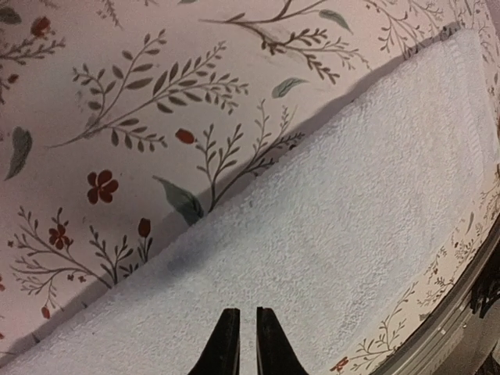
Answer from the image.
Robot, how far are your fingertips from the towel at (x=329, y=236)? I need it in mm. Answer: 83
